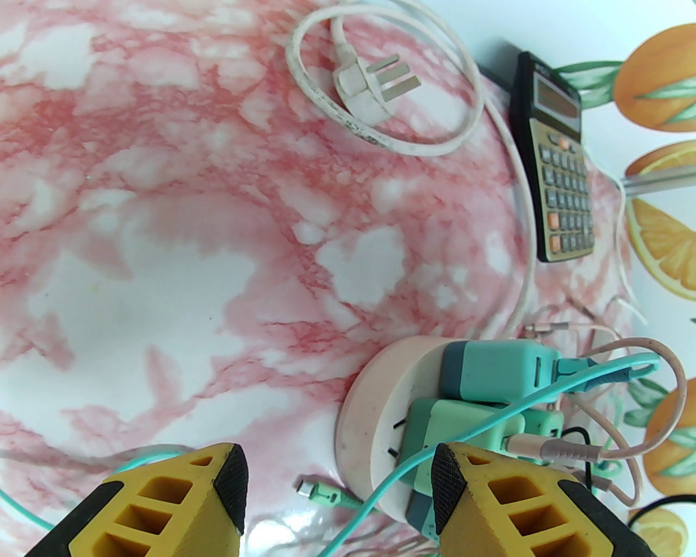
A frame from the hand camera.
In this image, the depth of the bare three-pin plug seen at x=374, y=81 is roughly 6.2 in.
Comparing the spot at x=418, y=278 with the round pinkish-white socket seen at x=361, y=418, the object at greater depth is the spot at x=418, y=278.
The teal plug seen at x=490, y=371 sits 5.4 in from the camera.
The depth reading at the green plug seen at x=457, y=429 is 5.2 in.
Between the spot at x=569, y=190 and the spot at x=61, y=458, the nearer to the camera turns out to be the spot at x=61, y=458.
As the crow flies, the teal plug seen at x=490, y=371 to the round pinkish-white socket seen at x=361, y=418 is 2.3 in.
